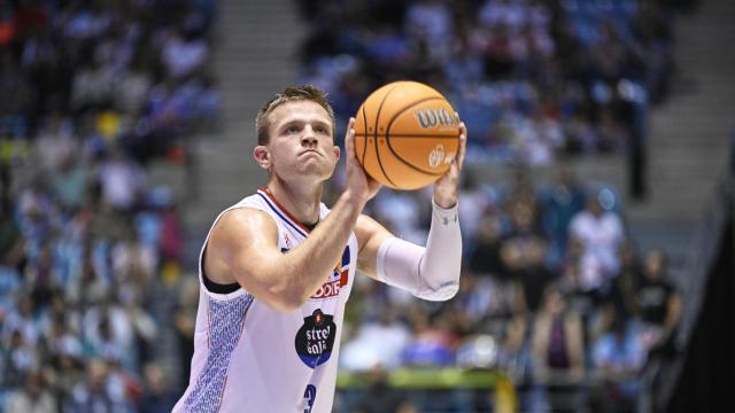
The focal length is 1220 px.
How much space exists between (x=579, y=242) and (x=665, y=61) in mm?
6152

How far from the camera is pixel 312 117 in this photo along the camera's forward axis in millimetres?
5480

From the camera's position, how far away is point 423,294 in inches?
233

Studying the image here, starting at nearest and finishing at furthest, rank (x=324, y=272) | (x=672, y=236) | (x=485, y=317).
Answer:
1. (x=324, y=272)
2. (x=485, y=317)
3. (x=672, y=236)

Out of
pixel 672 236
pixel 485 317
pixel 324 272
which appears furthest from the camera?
pixel 672 236

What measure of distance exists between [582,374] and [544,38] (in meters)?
8.27

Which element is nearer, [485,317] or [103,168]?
[485,317]

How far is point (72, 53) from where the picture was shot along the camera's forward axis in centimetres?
2355

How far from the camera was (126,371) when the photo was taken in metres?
16.5

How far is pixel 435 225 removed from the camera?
564 cm

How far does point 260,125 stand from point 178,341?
1167cm

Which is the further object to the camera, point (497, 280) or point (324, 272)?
point (497, 280)

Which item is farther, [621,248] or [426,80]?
[426,80]

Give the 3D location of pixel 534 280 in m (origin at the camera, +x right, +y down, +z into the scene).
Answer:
(2.25, 1.00, 16.38)

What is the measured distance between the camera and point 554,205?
18.3m

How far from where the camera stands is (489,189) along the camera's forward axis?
19.2 m

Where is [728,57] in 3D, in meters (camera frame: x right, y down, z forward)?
(6.70, -2.76, 22.59)

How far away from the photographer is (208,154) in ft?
72.7

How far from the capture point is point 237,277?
5.16 metres

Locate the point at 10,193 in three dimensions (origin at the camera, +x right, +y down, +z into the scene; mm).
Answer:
(-5895, -218, 20125)

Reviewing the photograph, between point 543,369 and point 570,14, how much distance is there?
29.8 feet

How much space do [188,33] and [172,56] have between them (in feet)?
2.76

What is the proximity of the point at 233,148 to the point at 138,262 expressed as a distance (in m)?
5.01
